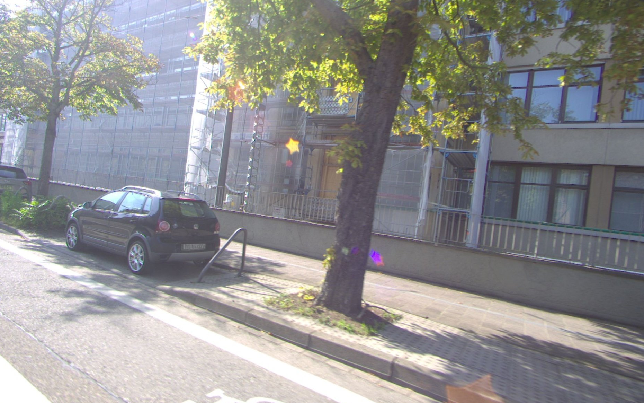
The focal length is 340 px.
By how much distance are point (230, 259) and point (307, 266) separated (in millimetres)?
1887

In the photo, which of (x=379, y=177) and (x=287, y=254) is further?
(x=287, y=254)

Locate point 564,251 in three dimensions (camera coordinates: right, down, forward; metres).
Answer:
(10.04, 1.97, 14.12)

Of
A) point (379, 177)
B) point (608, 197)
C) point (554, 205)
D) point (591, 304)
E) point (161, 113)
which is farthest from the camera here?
point (161, 113)

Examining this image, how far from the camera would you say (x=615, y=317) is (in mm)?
6373

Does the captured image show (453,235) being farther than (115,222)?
Yes

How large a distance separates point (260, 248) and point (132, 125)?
77.7 feet

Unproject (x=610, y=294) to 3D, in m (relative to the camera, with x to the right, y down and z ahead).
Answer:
(5.44, 1.67, 6.42)

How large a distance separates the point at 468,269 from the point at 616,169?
1084 centimetres

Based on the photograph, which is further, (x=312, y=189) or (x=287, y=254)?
(x=312, y=189)

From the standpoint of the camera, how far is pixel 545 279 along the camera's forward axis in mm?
6947

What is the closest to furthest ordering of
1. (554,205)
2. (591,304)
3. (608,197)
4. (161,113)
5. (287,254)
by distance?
(591,304) < (287,254) < (608,197) < (554,205) < (161,113)

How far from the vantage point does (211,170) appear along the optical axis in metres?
18.6

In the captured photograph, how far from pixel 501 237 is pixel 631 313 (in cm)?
935

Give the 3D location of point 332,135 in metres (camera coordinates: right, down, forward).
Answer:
(0.49, -3.04, 16.42)

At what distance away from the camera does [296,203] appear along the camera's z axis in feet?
51.7

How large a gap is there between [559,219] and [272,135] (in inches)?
550

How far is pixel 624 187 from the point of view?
44.6ft

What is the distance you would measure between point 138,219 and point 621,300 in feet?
29.7

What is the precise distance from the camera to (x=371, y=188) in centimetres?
468

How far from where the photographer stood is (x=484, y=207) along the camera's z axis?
51.8 ft

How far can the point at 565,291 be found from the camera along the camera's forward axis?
266 inches

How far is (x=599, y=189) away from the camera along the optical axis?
1384cm
